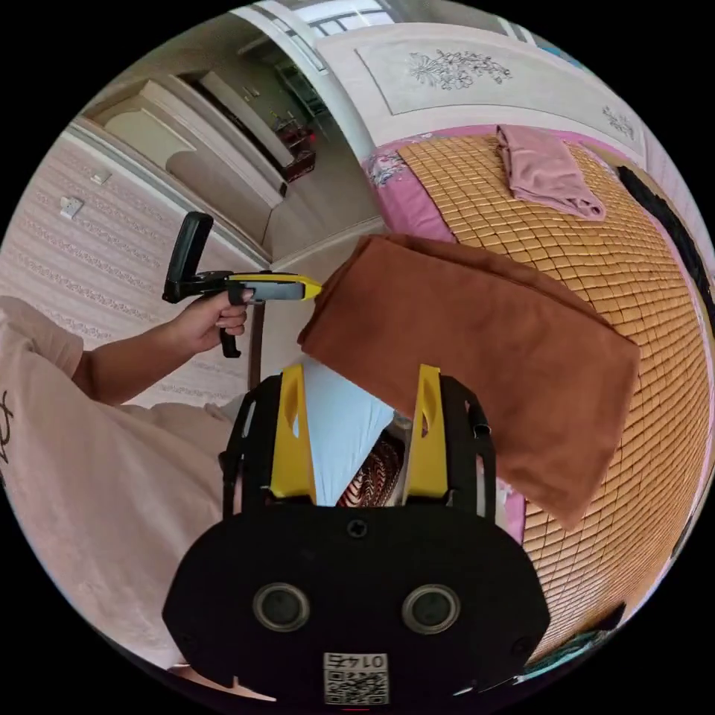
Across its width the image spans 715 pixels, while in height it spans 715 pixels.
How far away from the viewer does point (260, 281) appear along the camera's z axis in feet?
0.649

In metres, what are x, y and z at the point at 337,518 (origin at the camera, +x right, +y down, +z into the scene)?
(-0.005, 0.040, 0.045)

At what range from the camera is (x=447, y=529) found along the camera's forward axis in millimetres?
42

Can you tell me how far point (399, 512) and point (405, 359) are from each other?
0.209 metres

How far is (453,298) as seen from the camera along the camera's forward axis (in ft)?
0.795

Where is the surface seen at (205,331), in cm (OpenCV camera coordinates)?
(-18.2, -3.9, 20.7)

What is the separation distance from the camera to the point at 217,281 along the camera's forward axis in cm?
19.1

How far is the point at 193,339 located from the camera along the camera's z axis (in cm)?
20.2

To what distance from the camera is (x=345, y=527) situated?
44 mm

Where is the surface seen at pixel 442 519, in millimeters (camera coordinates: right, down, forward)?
(23, 41, 44)

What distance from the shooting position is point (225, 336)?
0.769 ft

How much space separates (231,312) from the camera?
0.702 ft

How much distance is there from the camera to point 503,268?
0.798 ft
